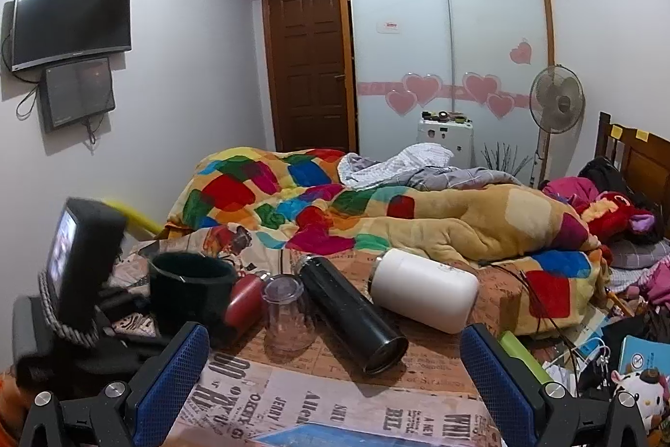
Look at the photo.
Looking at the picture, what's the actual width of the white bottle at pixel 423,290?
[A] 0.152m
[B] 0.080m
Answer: [B]
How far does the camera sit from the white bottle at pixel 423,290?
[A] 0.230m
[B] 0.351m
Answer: [B]
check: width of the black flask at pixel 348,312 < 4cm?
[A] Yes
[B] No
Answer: [B]
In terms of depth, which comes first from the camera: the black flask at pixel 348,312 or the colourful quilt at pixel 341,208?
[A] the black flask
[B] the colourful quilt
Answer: [A]
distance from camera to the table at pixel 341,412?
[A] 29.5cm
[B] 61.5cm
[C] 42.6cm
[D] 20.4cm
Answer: [A]
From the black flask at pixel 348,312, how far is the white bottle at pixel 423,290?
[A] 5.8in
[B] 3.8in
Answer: [B]
